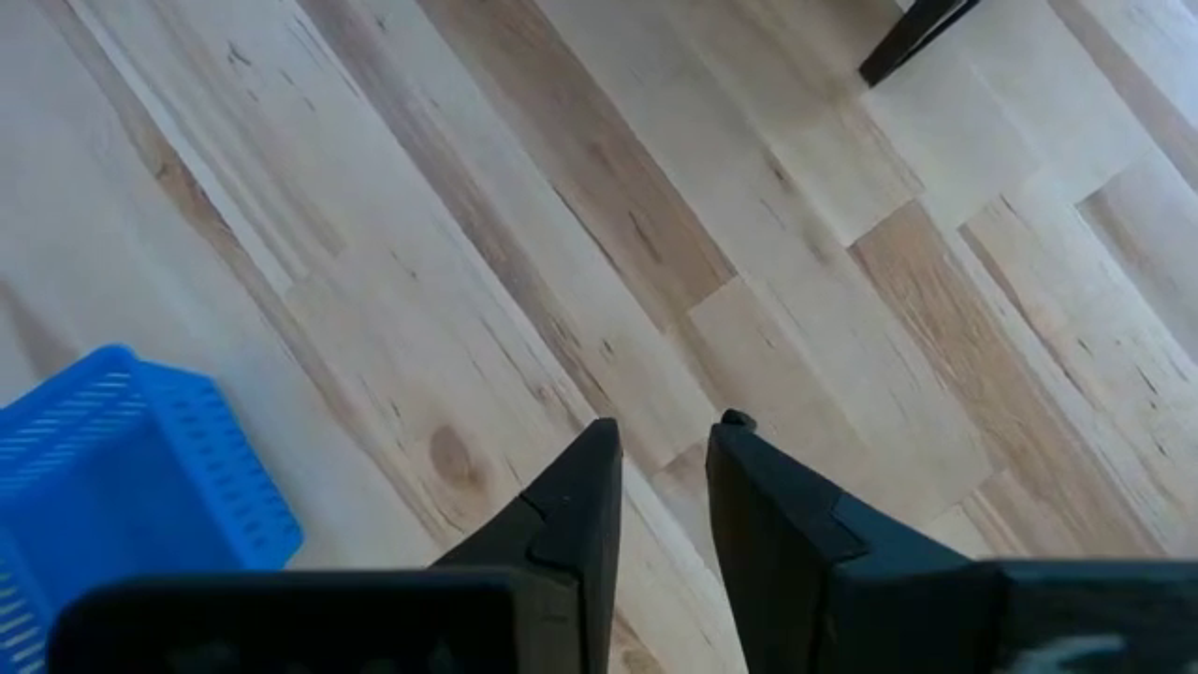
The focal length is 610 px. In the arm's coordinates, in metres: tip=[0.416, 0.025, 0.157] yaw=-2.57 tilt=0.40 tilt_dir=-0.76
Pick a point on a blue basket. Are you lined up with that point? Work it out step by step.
Blue basket: pixel (139, 495)
Spot straight below the gripper: (673, 391)
Offset right in the image ~ -0.244 m
Offset up in the image ~ -0.050 m
Image right, in the arm's axes = (cos(yaw), sin(yaw)) = (cos(-2.57), sin(-2.57)) = (-0.841, -0.541)
Image up, in the arm's axes = (-sin(yaw), cos(yaw)) = (0.541, -0.841)
Move = offset right * image right + offset up * image up = -0.244 * (-0.841, -0.541) + (-0.050) * (0.541, -0.841) = (0.178, 0.174) m
Target = tip + move = (0.416, 0.025) + (0.178, 0.174) = (0.594, 0.199) m
Length of the move = sqrt(0.178**2 + 0.174**2) = 0.249 m
Lined up (within 0.02 m)? 0.249 >= 0.02, so no
